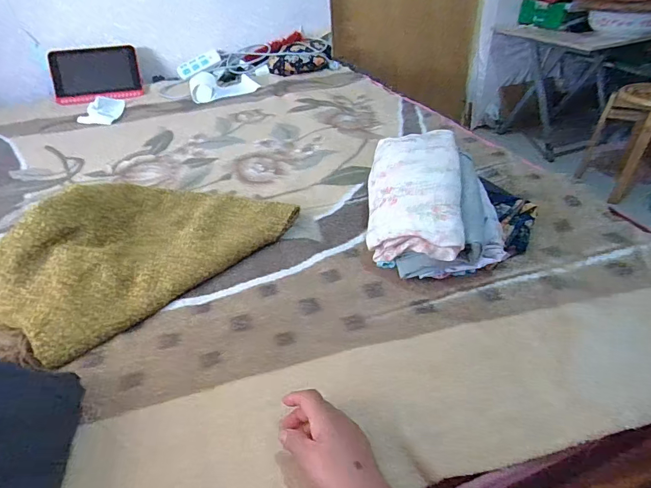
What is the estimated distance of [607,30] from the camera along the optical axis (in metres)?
1.719

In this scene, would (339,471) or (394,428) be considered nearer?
(339,471)

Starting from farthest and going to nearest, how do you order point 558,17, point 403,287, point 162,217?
point 558,17
point 162,217
point 403,287

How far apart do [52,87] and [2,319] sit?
48.85 inches

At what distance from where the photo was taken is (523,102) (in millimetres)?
2192

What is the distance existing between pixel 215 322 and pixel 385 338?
0.259 meters

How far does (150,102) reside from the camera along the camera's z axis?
148.8cm

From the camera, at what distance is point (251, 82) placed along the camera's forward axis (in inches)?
61.27

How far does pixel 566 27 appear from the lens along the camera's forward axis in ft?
6.096

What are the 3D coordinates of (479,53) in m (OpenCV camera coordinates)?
(0.854, -1.057, 2.192)

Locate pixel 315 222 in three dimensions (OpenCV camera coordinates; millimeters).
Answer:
(-21, -44, 800)

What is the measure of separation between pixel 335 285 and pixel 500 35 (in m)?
2.067

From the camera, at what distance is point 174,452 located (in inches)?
17.67

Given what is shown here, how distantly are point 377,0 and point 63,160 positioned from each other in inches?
65.48

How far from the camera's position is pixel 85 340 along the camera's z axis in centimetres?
57.3

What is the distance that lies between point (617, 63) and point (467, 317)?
2.176m

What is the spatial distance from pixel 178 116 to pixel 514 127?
1812 millimetres

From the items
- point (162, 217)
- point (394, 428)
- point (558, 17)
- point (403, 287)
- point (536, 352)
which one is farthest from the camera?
point (558, 17)

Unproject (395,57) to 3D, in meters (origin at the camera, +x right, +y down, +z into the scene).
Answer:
(0.404, -1.067, 2.261)

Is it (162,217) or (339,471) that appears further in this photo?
(162,217)

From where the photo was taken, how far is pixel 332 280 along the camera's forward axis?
0.649m

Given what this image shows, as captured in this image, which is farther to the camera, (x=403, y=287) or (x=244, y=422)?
(x=403, y=287)

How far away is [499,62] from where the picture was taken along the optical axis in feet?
7.082
